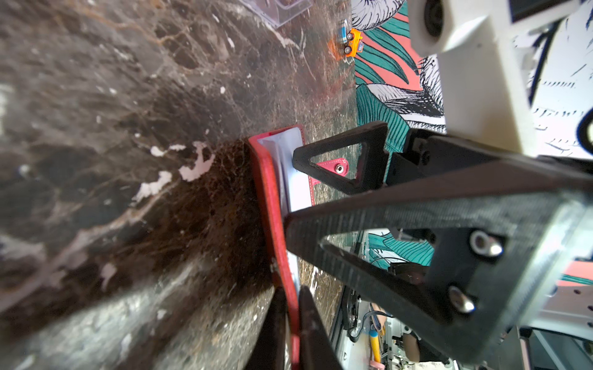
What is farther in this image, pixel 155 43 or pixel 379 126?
pixel 379 126

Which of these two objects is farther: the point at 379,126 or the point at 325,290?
the point at 325,290

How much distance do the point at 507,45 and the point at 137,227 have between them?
15.8 centimetres

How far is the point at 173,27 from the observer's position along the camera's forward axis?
87 millimetres

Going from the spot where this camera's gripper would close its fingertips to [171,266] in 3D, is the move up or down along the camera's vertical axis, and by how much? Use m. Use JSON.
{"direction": "up", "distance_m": 0.017}

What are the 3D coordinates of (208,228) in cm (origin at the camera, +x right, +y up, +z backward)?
(-4.0, -2.2, -10.1)

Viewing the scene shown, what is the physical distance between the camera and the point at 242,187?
0.125m

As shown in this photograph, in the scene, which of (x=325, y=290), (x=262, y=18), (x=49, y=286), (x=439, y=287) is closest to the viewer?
(x=49, y=286)

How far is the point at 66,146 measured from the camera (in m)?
0.058

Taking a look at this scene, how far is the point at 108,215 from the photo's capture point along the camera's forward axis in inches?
2.61

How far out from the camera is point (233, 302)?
0.115m

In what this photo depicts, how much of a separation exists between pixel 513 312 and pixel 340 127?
0.343 meters

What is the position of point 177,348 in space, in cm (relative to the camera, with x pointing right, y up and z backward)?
(-4.7, -6.6, -8.6)

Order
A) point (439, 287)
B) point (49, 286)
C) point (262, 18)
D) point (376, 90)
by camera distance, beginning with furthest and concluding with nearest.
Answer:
1. point (376, 90)
2. point (262, 18)
3. point (439, 287)
4. point (49, 286)

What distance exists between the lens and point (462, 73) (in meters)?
0.102

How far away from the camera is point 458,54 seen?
0.101 metres

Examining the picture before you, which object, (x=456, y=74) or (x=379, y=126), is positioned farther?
(x=379, y=126)

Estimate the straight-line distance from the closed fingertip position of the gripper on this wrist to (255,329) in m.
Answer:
0.060

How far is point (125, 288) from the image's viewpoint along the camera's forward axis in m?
0.070

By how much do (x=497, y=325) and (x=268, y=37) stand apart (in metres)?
0.190

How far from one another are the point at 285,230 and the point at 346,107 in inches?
16.12

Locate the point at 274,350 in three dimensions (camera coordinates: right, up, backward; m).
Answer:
(-0.005, -0.048, -0.062)

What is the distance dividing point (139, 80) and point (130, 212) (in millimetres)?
44

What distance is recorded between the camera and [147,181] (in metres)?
0.077

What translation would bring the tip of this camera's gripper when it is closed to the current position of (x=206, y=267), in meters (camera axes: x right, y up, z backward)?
(-0.041, 0.011, -0.004)

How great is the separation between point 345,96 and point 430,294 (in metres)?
0.411

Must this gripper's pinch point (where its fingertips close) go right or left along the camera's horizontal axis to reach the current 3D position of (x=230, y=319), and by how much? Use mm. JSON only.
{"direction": "left", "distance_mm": 33}
